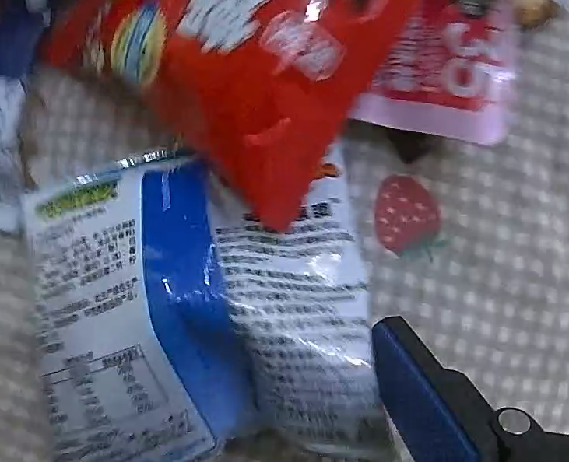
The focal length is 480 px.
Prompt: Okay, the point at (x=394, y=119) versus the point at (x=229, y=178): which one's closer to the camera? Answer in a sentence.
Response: The point at (x=229, y=178) is nearer.

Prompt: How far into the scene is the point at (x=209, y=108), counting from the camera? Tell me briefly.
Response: Roughly 3.8 inches from the viewpoint.

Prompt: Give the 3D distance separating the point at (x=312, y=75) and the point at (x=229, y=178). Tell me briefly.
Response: Roughly 1.1 inches.

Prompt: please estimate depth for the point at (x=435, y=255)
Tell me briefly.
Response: Looks like 5.4 inches.

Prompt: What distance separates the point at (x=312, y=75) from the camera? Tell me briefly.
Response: 3.7 inches from the camera.

